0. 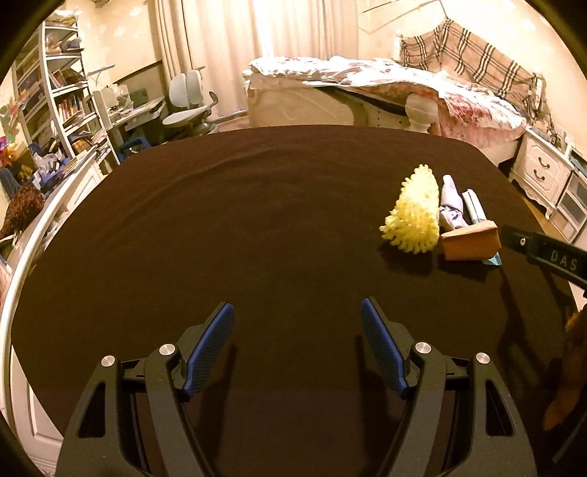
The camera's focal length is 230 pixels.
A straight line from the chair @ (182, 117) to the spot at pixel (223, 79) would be eighty centimetres long.
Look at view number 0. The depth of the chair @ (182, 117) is one hundred sixty-one centimetres.
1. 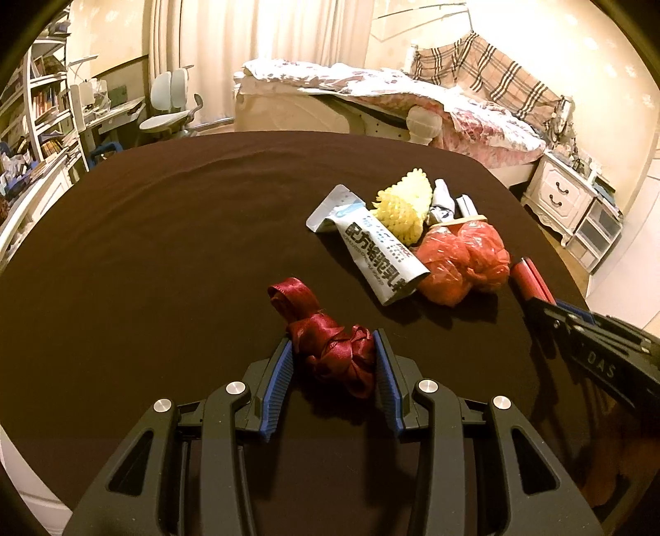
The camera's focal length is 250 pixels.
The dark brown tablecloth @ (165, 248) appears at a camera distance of seventeen centimetres.
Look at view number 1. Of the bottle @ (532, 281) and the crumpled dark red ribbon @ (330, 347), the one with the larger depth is the bottle.
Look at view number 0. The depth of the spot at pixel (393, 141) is twenty-nine centimetres.
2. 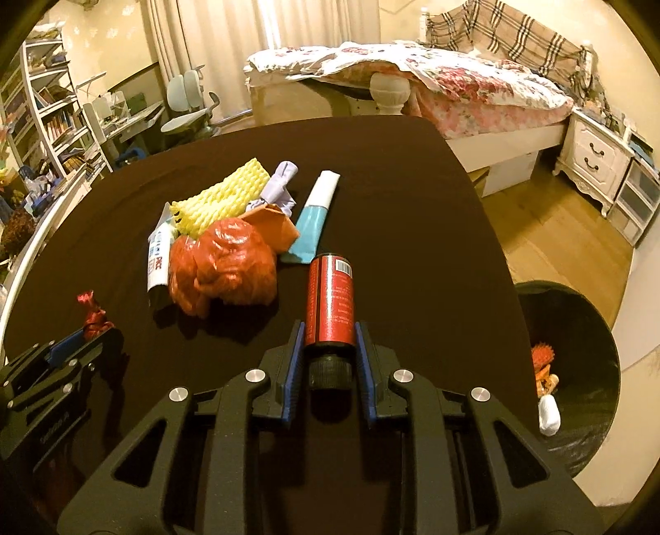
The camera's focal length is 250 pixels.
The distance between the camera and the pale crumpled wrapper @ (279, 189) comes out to nineteen centimetres.
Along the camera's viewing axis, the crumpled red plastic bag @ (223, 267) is twelve centimetres out.
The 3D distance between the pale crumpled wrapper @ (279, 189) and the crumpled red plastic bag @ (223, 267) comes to nine centimetres.
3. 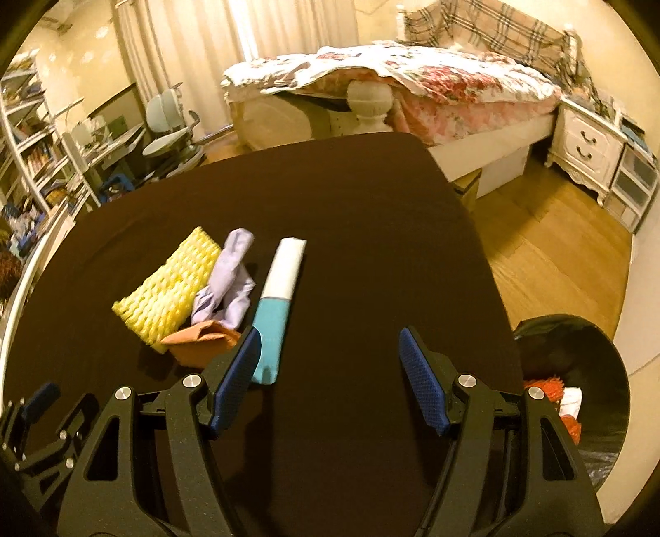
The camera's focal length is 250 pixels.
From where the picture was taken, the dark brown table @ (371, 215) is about nineteen centimetres away.
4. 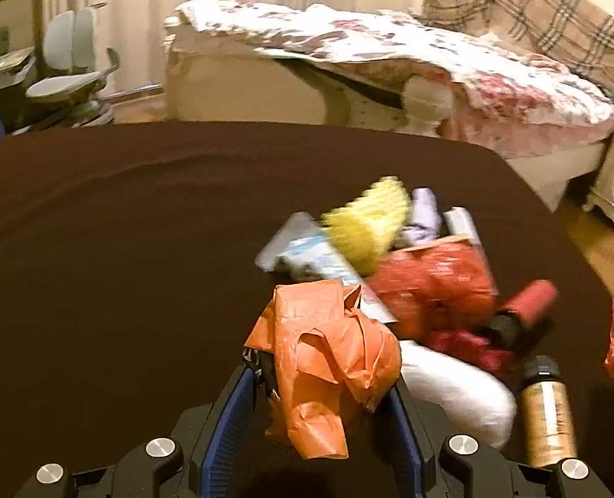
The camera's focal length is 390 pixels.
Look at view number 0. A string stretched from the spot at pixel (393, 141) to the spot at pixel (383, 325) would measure thirty centimetres.
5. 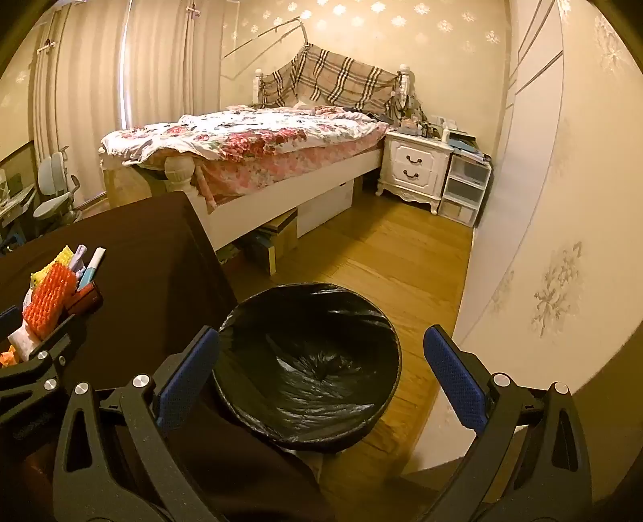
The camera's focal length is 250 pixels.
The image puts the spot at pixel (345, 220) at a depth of one hundred sixty centimetres.
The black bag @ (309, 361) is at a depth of forty-two centimetres.
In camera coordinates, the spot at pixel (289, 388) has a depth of thirty-five centimetres.
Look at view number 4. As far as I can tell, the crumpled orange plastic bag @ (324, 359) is ten centimetres from the camera.
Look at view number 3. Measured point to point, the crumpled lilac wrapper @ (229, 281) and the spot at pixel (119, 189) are one hundred ninety-three centimetres apart.
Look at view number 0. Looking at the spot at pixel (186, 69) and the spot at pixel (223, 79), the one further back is the spot at pixel (223, 79).
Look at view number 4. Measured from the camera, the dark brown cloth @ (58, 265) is twenty-three centimetres away.
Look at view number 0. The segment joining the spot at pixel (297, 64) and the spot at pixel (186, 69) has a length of one hundred forty-six centimetres.
